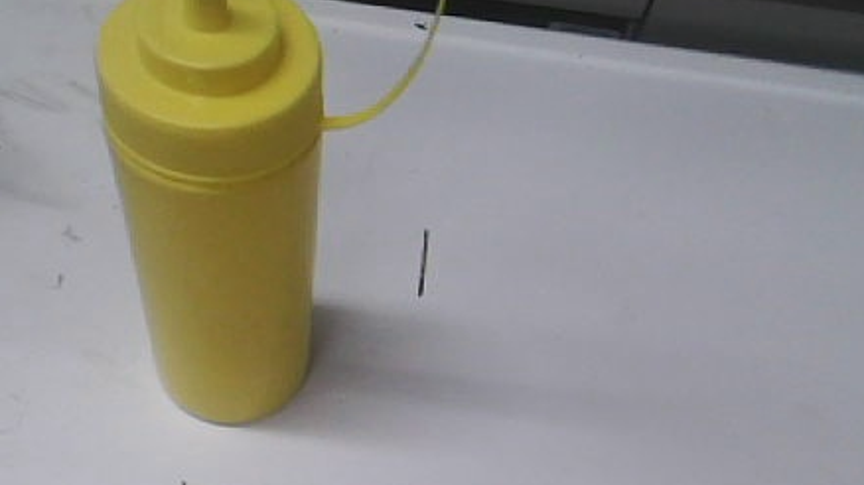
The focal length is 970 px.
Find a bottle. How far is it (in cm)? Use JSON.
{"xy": [208, 58], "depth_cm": 24.7}
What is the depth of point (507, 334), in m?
0.420
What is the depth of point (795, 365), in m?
0.423
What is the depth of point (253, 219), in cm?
27.9
